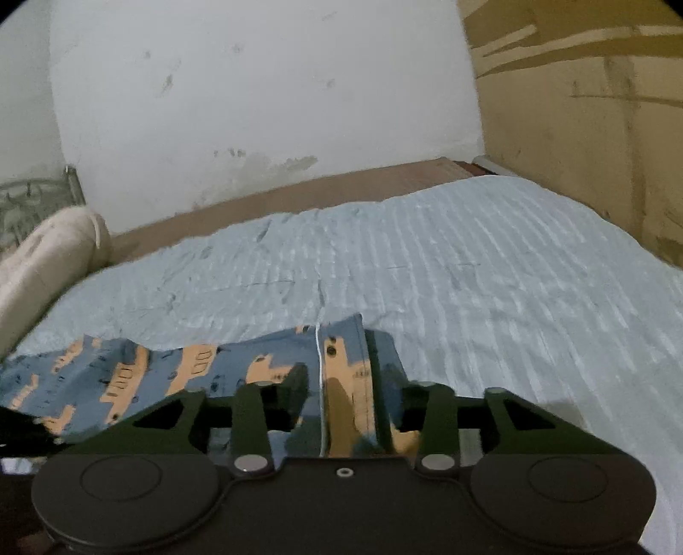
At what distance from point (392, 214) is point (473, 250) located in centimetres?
17.4

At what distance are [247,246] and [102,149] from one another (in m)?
1.68

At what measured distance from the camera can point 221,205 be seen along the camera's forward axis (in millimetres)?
1338

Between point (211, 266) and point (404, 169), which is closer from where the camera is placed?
point (211, 266)

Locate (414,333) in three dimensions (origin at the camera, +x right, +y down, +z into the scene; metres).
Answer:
(0.053, 0.032, 0.242)

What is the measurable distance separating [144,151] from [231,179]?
56.3 centimetres

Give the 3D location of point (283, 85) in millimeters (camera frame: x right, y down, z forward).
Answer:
(-274, -908, 1169)

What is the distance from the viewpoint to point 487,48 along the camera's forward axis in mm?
817

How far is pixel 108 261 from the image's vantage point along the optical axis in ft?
3.29

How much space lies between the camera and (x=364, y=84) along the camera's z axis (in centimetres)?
115.1

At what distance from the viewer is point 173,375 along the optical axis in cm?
23.5

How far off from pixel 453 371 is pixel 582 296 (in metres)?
0.14

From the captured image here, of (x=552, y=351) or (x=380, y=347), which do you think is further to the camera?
(x=380, y=347)

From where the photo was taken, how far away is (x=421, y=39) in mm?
1019

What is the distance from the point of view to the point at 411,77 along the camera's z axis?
1.12m

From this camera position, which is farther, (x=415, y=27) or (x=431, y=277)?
(x=415, y=27)

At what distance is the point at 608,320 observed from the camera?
7.06 inches
